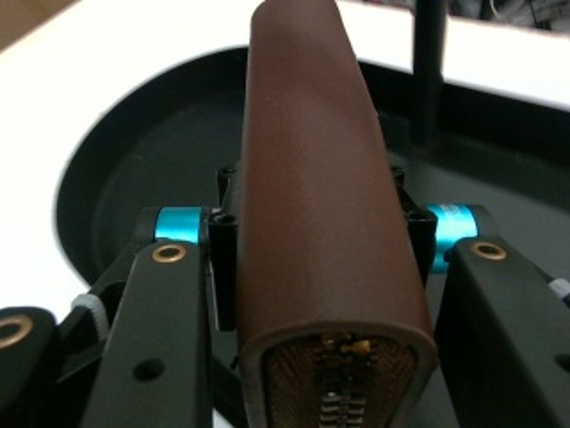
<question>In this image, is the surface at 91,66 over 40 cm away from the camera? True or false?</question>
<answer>False</answer>
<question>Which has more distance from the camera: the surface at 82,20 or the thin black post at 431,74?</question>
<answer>The surface at 82,20</answer>
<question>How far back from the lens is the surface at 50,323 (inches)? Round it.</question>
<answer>2 in</answer>
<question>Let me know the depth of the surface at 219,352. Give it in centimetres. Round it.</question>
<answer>14 cm</answer>
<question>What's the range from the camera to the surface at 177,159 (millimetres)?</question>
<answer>214 mm</answer>
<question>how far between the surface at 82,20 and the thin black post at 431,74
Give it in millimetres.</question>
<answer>359 mm</answer>
